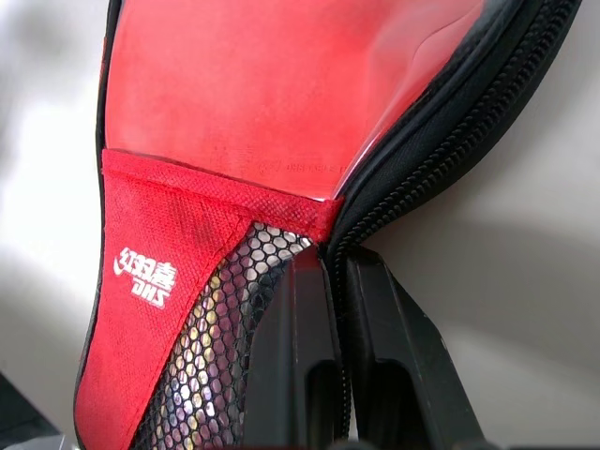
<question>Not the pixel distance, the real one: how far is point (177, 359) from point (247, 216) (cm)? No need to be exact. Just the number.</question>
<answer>5</answer>
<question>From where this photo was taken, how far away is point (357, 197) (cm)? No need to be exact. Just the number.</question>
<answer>8</answer>
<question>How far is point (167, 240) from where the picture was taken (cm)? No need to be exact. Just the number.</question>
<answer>13</answer>
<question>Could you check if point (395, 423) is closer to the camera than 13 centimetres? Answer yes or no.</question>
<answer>Yes</answer>
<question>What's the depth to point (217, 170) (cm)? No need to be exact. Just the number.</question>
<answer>12</answer>
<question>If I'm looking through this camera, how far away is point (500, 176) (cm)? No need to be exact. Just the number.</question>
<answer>10</answer>
